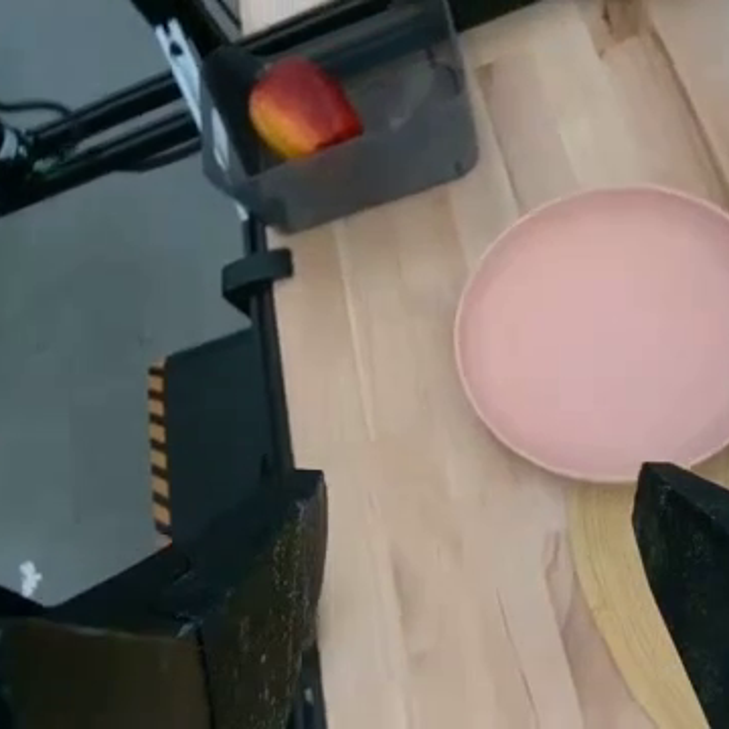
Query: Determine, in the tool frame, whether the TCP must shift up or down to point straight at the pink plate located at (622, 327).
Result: down
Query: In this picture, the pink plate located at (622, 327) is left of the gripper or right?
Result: right
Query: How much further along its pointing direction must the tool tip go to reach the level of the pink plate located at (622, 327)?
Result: approximately 31.1 cm
